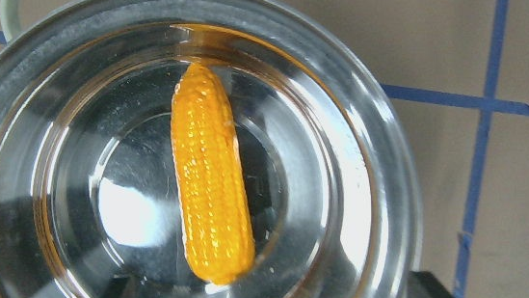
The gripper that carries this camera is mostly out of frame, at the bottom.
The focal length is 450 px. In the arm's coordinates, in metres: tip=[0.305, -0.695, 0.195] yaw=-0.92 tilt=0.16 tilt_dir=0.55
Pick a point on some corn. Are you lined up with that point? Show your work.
Corn: pixel (218, 239)
Spot straight below the gripper: (251, 229)
Offset right in the picture ≈ -0.021 m
Offset up in the picture ≈ -0.005 m
Picture right, in the arm's axes = (cos(yaw), sin(yaw)) = (cos(-0.92), sin(-0.92)) = (0.606, -0.796)
Picture up, in the arm's axes = (-sin(yaw), cos(yaw)) = (0.796, 0.606)
Move = offset right × picture right + offset up × picture up = -0.021 × (0.606, -0.796) + (-0.005) × (0.796, 0.606) = (-0.017, 0.014) m
New position = tip + move = (0.305, -0.695) + (-0.017, 0.014) = (0.288, -0.681) m
Distance to move = √((-0.017)² + 0.014²) = 0.022 m
Lined up (within 0.02 m)? 0.022 ≥ 0.02, so no
